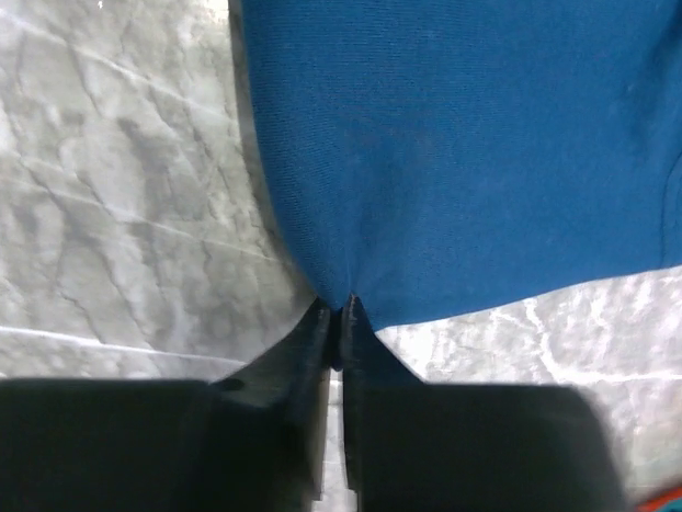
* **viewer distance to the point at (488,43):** 130 mm
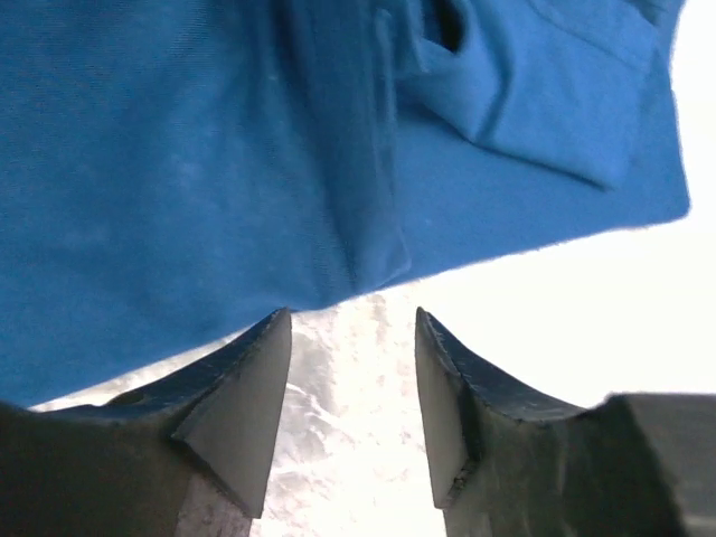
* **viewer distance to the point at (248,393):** 98 mm
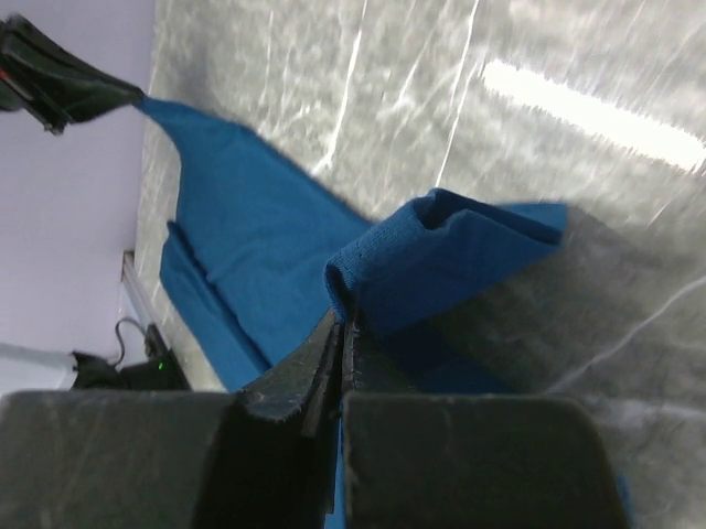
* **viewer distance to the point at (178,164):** 604 mm
